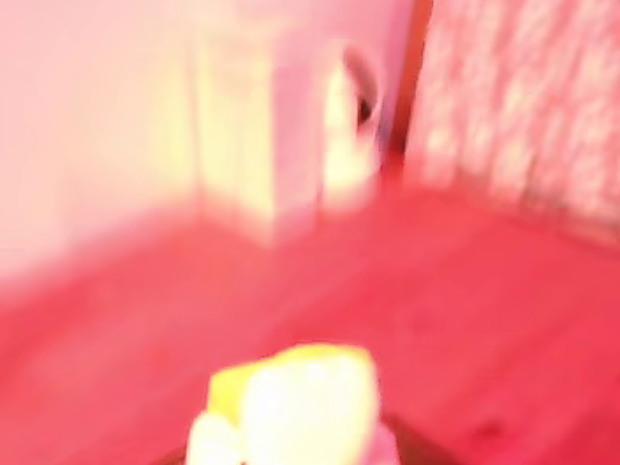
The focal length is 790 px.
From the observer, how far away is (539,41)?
666mm

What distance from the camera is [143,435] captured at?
441 millimetres

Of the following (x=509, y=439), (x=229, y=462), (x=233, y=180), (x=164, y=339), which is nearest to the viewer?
(x=229, y=462)

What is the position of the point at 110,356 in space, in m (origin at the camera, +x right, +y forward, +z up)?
(-0.129, 0.500, -0.080)

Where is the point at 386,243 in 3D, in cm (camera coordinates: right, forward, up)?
(5.9, 61.8, -0.9)

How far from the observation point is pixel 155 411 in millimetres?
458

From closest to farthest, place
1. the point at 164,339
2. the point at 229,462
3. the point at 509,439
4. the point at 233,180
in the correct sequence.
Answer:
the point at 229,462, the point at 509,439, the point at 164,339, the point at 233,180

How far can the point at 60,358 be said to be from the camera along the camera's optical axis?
49.8 cm

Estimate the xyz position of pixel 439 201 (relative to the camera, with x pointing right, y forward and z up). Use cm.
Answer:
(10.7, 67.5, 2.5)

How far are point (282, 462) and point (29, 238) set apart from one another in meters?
0.519

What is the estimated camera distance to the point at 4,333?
0.519m

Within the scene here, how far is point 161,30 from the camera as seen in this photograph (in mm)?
595

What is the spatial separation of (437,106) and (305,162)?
157mm

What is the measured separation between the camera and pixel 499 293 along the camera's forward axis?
563mm

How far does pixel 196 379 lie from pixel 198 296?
0.288 feet

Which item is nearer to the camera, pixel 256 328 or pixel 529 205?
pixel 256 328

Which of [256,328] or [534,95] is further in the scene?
[534,95]

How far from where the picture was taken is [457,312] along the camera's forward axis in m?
0.544

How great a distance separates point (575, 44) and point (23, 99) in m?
0.418

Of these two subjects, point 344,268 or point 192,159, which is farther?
point 192,159

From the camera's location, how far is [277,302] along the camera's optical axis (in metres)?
0.552

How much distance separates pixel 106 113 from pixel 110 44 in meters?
0.049

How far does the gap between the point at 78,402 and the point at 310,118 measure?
283 millimetres
